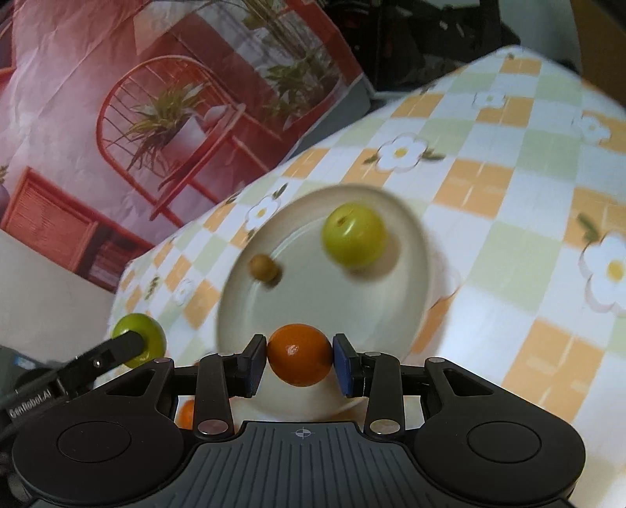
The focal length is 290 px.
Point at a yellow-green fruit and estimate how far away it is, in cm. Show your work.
Pixel: (354, 236)
Endpoints: (331, 212), (378, 259)
Apparent size = √((378 - 331)² + (259 - 212)²) = 66 px
Real size ≈ 4.8 cm
Distance from the camera = focal length · real size / apparent size = 290 · 4.8 / 66 = 21.1 cm
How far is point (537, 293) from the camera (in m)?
0.14
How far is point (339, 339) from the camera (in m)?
0.13
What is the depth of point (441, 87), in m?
0.27
